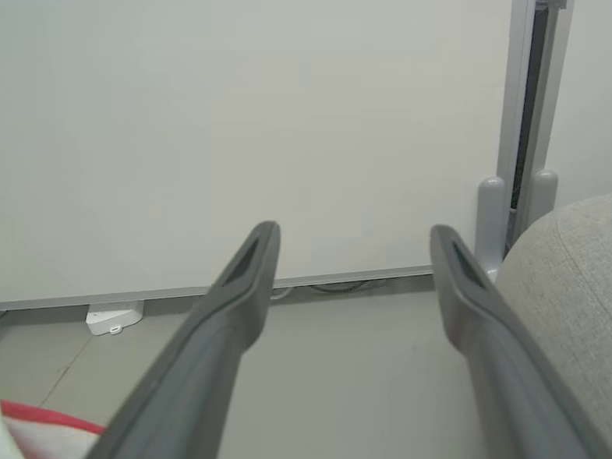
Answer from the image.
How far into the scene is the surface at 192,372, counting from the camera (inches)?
2.7 inches
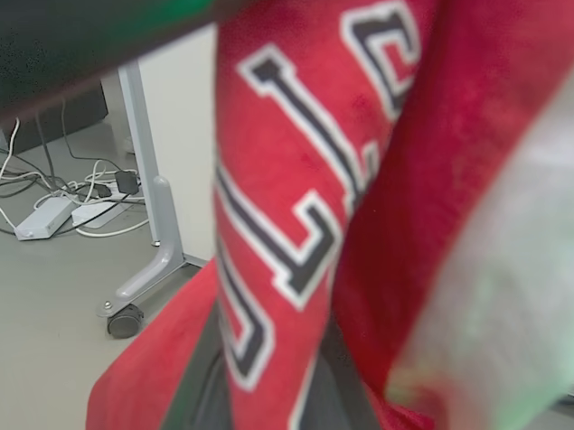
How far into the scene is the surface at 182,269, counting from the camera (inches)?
36.5 inches
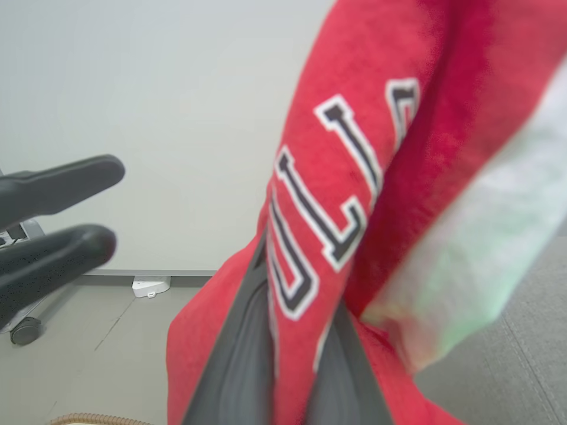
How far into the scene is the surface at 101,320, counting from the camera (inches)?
28.5 inches
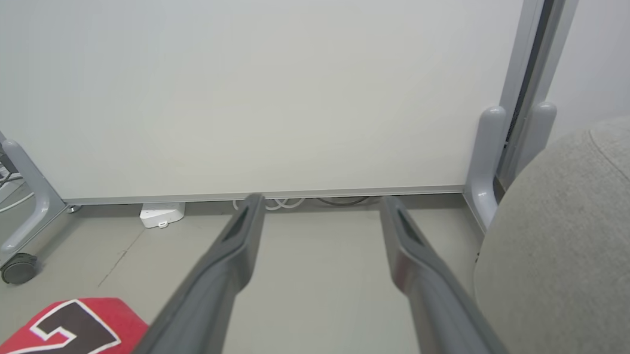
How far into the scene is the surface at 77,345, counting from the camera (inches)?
6.0 inches
